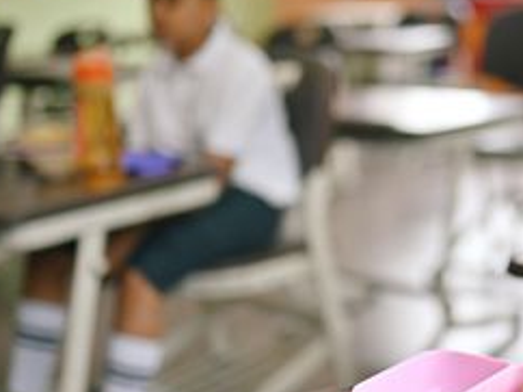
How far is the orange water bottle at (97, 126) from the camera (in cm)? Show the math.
Endpoints: (92, 48), (100, 189)
Real size ≈ 28.3 cm
Size in the image = √((100 − 92)² + (189 − 48)²) = 141 px
Focal length ≈ 1080 px
Distance = focal length × real size / size in the image = 1080 × 28.3 / 141 = 216.8 cm
